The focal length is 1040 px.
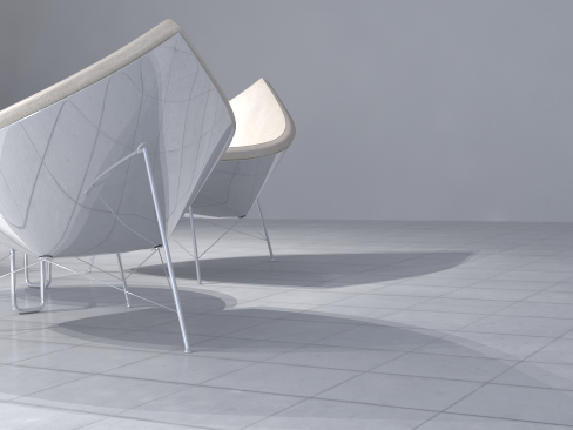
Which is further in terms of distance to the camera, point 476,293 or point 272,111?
point 272,111

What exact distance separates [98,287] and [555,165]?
351cm

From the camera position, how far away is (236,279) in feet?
12.3

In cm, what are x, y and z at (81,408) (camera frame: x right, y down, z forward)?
(-37, 34, 186)

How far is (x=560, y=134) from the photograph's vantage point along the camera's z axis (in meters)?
6.21

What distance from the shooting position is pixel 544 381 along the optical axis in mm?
2005

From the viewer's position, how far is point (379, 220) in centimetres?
675

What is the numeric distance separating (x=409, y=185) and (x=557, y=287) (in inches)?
133

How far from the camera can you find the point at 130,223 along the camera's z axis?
2.56 metres

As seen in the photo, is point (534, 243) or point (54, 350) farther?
point (534, 243)

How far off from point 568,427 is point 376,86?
17.1 ft

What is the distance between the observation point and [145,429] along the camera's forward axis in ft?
5.60

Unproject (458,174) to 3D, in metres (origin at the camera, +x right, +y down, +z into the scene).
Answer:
(1.07, -0.25, 6.52)

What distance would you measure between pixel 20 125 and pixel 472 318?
1.27 m

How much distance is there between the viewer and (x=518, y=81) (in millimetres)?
6305

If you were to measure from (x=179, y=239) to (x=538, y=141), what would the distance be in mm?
2262

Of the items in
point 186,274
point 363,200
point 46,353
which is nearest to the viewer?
point 46,353

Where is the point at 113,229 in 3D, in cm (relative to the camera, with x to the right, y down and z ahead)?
(-42, 4, 253)

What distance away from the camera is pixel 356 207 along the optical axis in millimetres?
6880

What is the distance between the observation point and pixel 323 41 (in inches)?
272

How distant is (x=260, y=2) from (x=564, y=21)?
2091mm

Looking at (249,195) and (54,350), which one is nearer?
(54,350)

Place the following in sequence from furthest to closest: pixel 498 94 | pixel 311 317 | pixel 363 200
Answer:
pixel 363 200
pixel 498 94
pixel 311 317
